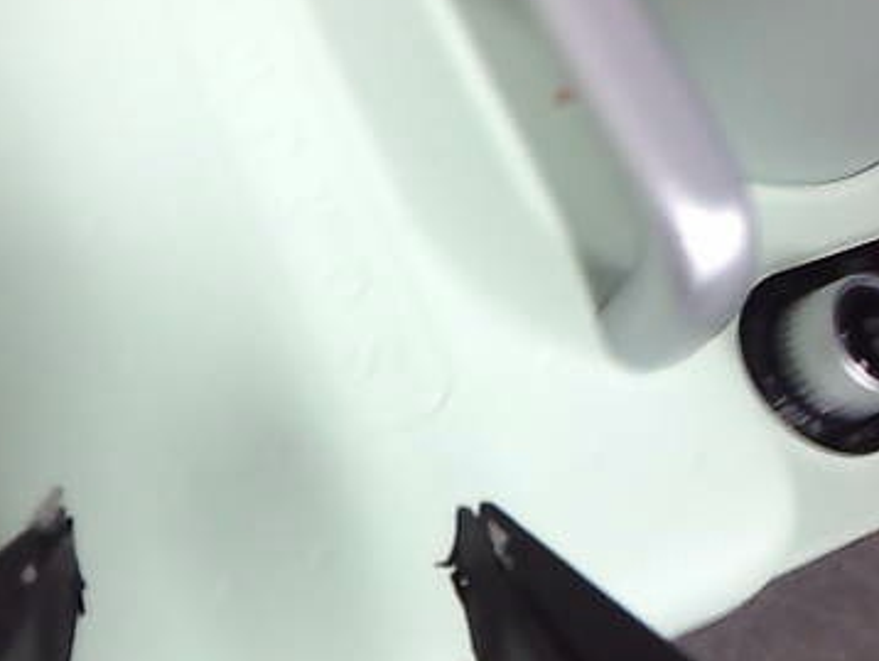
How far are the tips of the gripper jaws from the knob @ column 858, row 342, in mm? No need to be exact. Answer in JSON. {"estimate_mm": 201}
